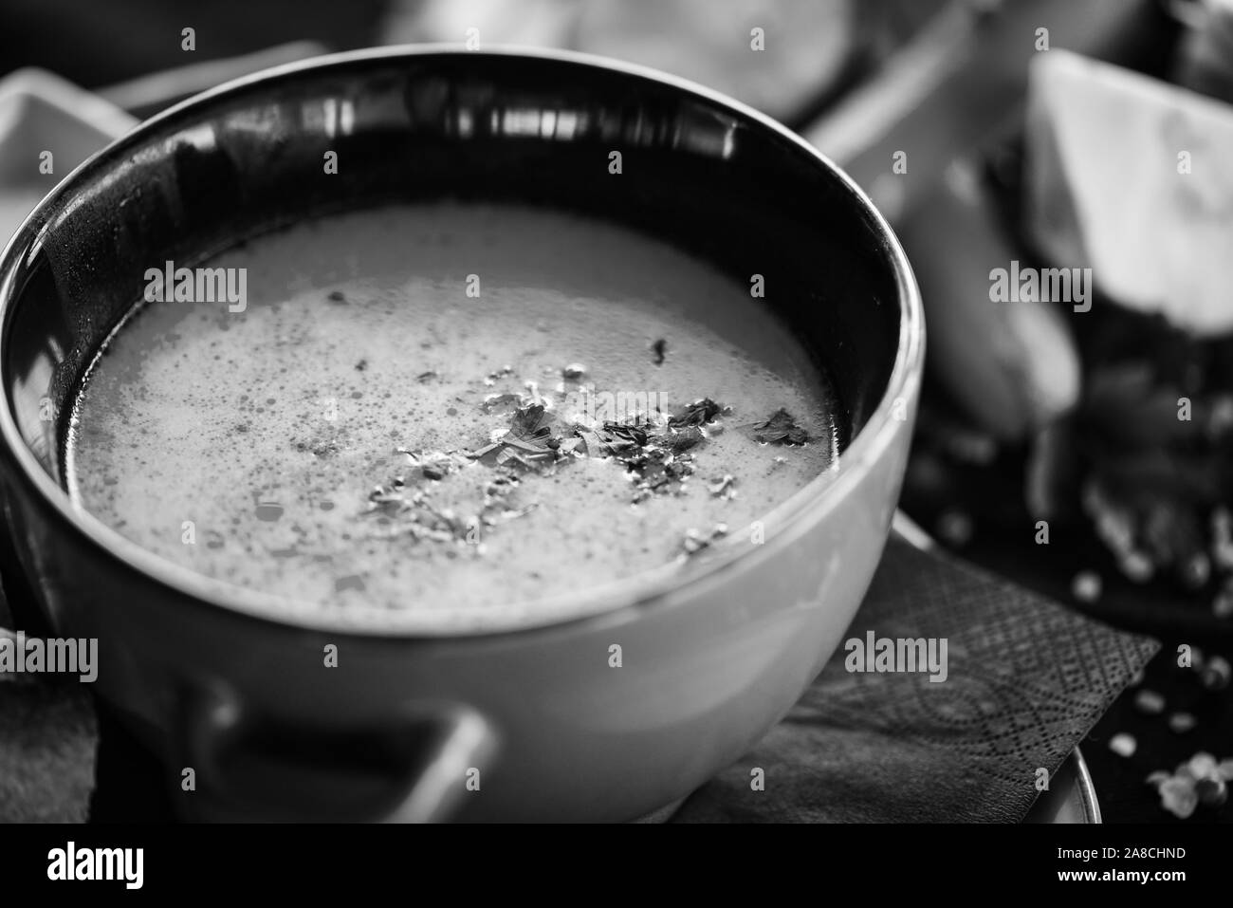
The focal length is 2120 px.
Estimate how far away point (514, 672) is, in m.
0.24
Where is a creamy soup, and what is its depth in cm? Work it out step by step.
Pixel: (448, 409)
Endpoints: (72, 427), (830, 397)
Size in the image = √((830 − 72)² + (427 − 397)²) = 759 px
Actual size ≈ 10.8 cm
Depth = focal length × actual size / size in the image = 2120 × 10.8 / 759 = 30.2 cm
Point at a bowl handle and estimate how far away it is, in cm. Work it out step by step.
Pixel: (328, 765)
Endpoints: (177, 763), (488, 765)
Size in the image = √((488 − 177)² + (765 − 763)²) = 311 px
Actual size ≈ 3.6 cm
Depth = focal length × actual size / size in the image = 2120 × 3.6 / 311 = 24.5 cm
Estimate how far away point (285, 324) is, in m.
0.32
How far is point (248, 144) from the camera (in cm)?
33.0
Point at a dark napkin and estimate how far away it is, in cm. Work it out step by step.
Pixel: (935, 722)
Endpoints: (676, 822), (1153, 640)
Size in the image = √((1153 − 676)² + (822 − 640)²) = 511 px
Actual size ≈ 7.6 cm
Depth = focal length × actual size / size in the image = 2120 × 7.6 / 511 = 31.5 cm
